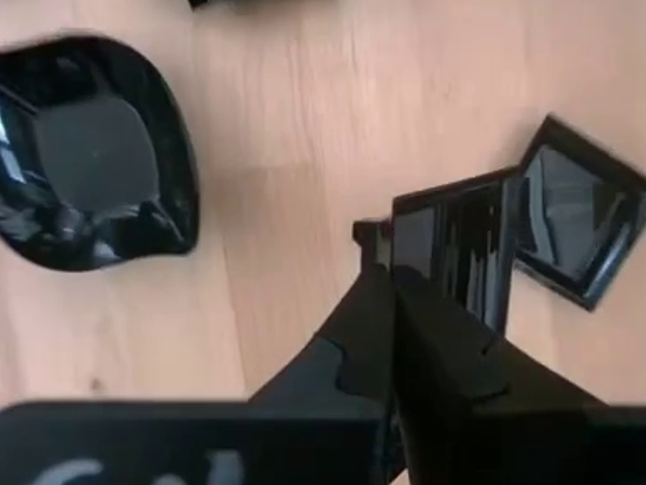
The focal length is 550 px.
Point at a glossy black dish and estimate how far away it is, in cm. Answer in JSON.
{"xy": [71, 126], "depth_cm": 22.3}
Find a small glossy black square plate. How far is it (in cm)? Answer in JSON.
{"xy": [588, 199], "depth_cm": 23.6}
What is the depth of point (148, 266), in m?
0.24
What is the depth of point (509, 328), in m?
0.25
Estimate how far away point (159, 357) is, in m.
0.24
